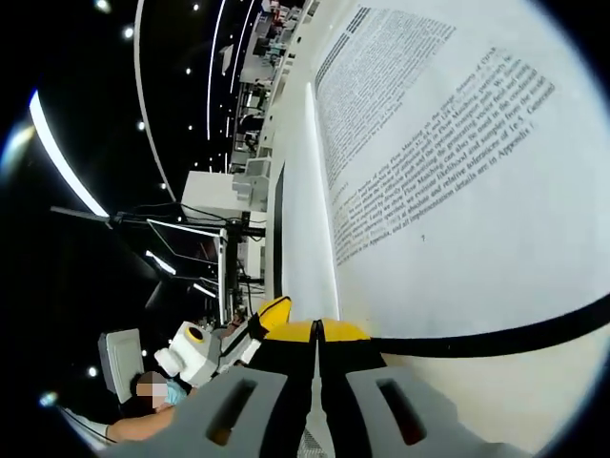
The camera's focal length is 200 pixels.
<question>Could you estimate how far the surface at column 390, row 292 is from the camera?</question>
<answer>I'd estimate 79 millimetres.</answer>
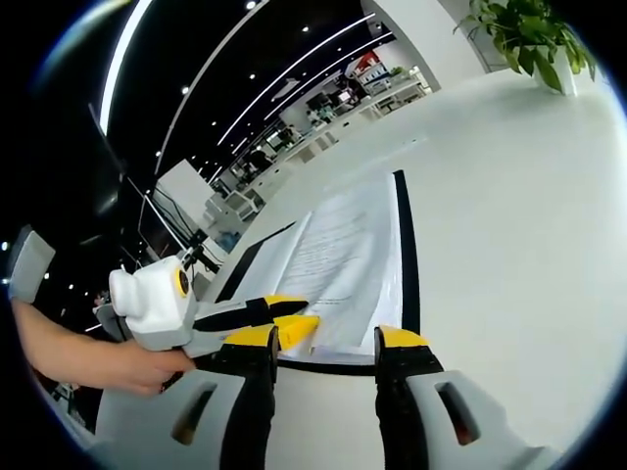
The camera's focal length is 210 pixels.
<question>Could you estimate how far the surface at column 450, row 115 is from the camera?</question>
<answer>I'd estimate 383 millimetres.</answer>
